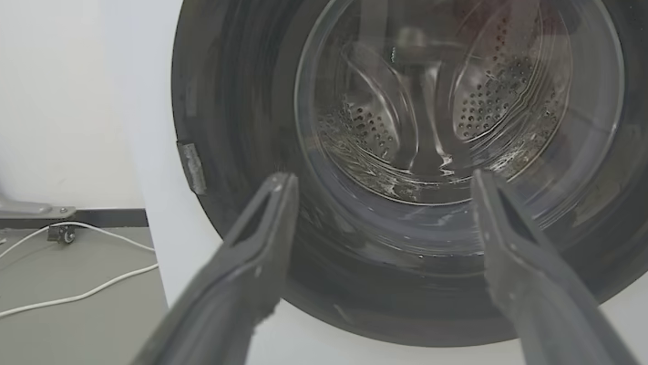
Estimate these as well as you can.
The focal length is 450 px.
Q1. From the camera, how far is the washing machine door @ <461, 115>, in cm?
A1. 45.0 cm.

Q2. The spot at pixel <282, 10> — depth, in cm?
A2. 36.2 cm.

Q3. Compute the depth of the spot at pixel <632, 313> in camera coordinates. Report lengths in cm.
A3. 49.5 cm.

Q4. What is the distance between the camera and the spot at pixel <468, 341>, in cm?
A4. 47.8 cm.

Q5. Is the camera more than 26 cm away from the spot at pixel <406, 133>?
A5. Yes.

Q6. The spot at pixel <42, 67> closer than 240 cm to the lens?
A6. Yes.

